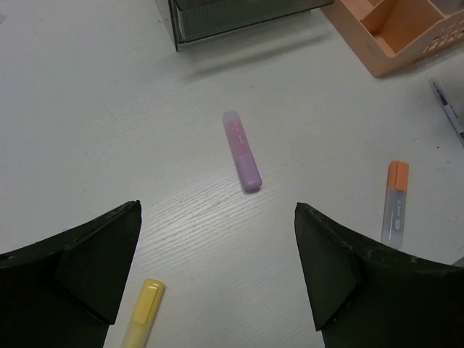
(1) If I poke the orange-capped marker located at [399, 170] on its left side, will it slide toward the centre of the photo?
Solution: no
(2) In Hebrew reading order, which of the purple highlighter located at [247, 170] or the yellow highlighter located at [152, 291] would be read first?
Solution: the purple highlighter
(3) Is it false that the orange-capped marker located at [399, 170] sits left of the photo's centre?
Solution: yes
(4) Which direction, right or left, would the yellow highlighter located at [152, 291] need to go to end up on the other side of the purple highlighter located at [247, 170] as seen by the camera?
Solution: right
